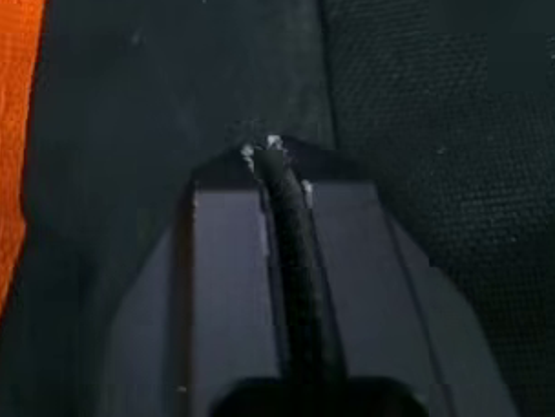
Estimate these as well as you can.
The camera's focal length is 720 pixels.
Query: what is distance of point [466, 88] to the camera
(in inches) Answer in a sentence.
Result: Measured from the camera, point [466, 88] is 4.1 inches away.
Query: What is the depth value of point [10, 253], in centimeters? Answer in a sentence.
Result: Seen from the camera, point [10, 253] lies at a depth of 10.3 centimeters.
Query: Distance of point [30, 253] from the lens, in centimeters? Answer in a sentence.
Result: The camera is separated from point [30, 253] by 10.3 centimeters.
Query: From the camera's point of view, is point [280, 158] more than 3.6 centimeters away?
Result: Yes
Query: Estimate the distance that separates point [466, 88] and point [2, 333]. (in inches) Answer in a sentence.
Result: From point [466, 88] to point [2, 333] it is 2.8 inches.
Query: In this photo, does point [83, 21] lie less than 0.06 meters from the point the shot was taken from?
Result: No
